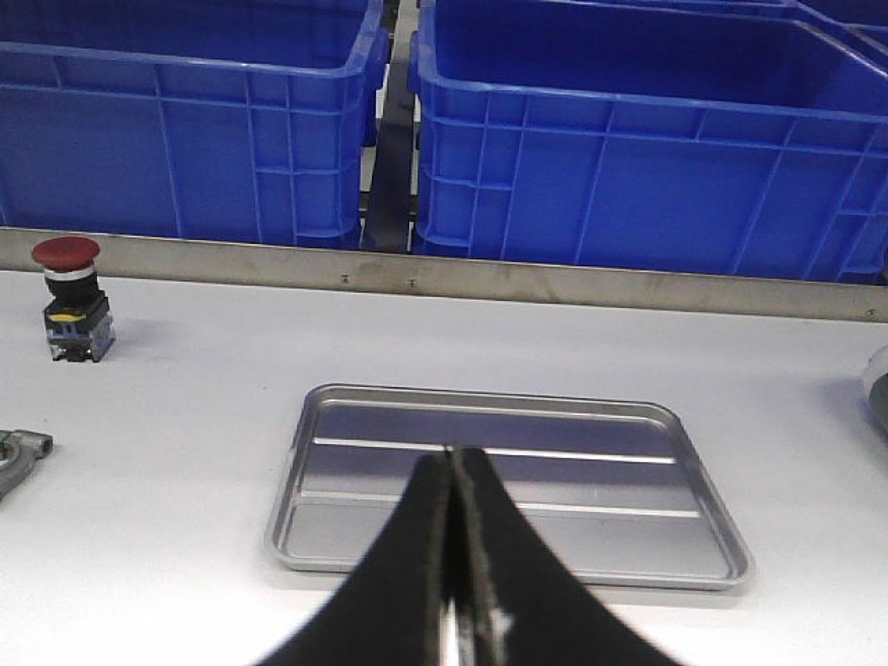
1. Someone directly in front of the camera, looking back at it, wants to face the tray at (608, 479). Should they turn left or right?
Left
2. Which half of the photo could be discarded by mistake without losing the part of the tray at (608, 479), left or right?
Left
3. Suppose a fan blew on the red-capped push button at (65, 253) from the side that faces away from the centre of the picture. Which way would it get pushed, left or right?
Right
